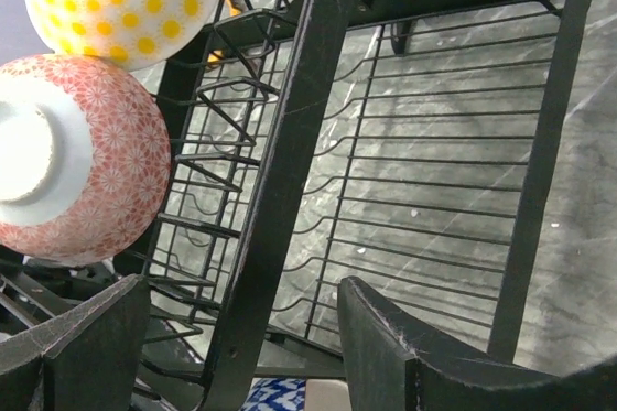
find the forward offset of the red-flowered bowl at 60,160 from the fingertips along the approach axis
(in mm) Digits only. 78
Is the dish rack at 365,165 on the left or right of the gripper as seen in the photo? right
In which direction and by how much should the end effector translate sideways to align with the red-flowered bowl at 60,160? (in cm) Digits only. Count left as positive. +8.5
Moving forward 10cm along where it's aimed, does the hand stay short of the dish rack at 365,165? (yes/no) yes
